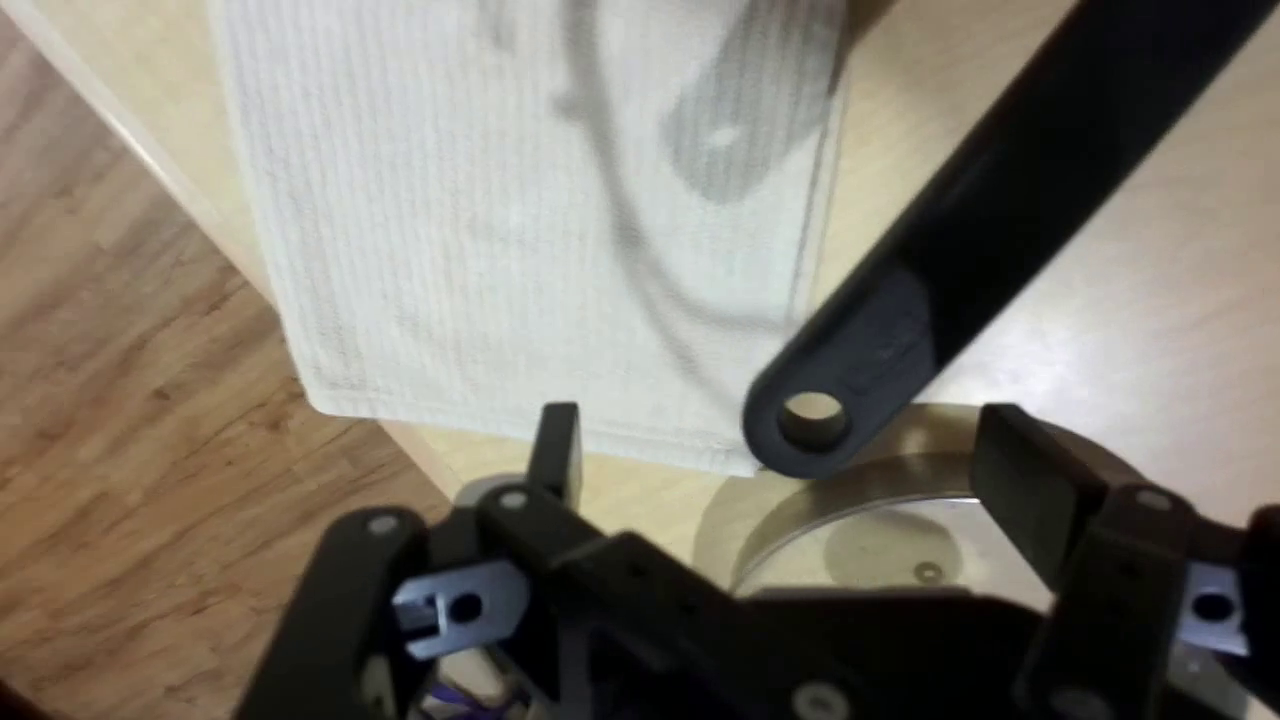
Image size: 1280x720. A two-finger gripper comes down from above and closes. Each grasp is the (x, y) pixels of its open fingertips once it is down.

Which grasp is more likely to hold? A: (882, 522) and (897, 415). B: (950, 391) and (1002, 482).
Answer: A

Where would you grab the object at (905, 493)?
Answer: [[791, 457], [841, 529]]

